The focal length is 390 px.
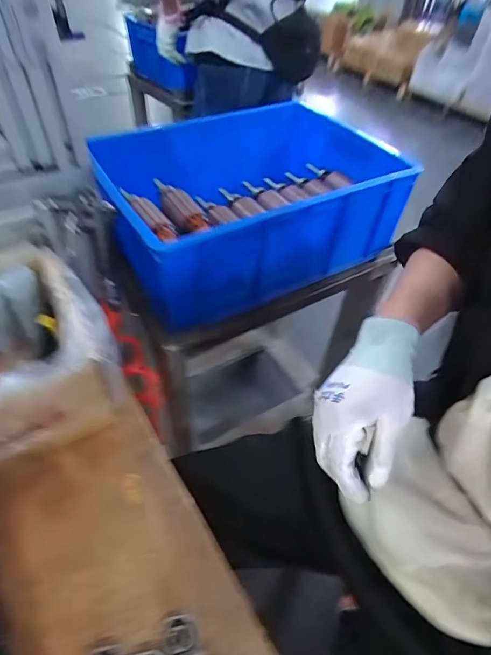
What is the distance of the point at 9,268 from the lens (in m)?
0.436

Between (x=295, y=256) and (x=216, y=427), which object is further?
(x=216, y=427)

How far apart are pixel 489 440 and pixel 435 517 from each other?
123 mm

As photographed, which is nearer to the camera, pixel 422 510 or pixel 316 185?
pixel 422 510

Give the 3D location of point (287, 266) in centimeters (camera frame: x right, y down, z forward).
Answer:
(6.9, -10.0, 63.3)

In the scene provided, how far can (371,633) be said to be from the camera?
438mm

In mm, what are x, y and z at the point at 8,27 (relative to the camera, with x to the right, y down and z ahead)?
(-214, -271, 348)

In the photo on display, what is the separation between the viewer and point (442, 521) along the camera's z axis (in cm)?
37.6

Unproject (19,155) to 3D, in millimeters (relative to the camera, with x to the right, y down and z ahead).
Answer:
(-245, -186, 417)

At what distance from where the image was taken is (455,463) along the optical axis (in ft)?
1.099

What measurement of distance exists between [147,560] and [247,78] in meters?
1.065

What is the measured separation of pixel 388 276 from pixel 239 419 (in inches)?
26.76

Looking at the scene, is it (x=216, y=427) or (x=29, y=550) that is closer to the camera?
(x=29, y=550)

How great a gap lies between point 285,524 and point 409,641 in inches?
6.77

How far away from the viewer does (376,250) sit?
717 mm

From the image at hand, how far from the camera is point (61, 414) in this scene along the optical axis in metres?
0.370

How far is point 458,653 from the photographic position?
1.270 feet

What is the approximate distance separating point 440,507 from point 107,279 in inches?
19.00

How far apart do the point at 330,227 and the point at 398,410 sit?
0.358 m

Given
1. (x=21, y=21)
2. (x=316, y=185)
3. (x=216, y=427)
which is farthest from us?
(x=216, y=427)

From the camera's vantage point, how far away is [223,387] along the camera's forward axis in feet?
4.153

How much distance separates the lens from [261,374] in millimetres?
1274

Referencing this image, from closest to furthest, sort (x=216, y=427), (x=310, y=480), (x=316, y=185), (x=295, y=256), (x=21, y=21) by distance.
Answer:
(x=21, y=21) → (x=310, y=480) → (x=295, y=256) → (x=316, y=185) → (x=216, y=427)
